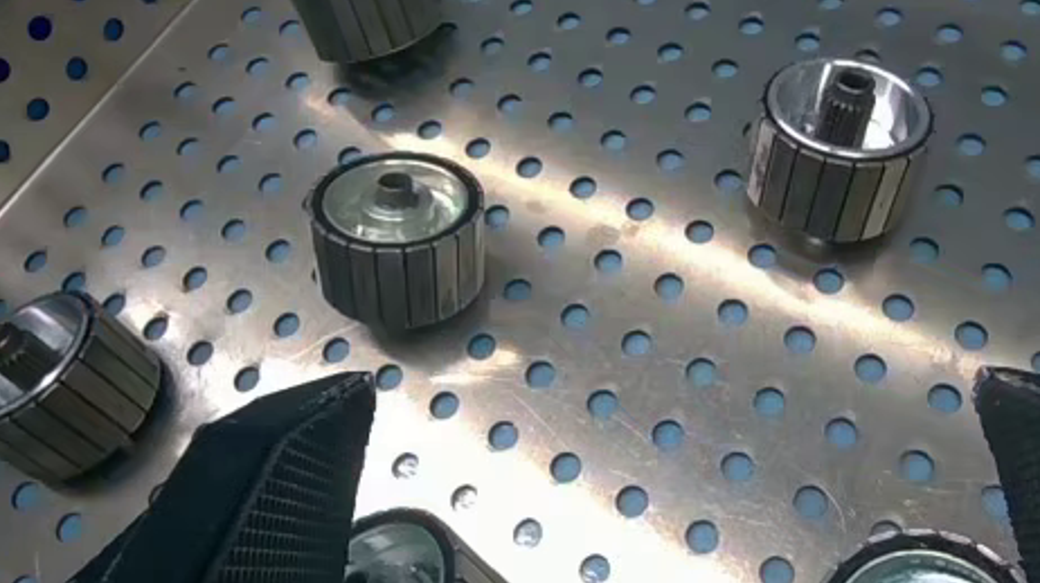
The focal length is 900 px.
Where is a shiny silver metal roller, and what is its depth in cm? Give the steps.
Pixel: (843, 129)
Opposite edges: (806, 232), (864, 64)
Apparent span = sqrt((864 - 806)**2 + (232 - 64)**2) = 178 px
Real span ~ 3.9 cm
Distance = focal length * real span / apparent span = 900 * 3.9 / 178 = 19.7 cm
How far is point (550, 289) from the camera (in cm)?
21.5
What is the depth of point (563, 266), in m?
0.218
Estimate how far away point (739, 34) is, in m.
0.246
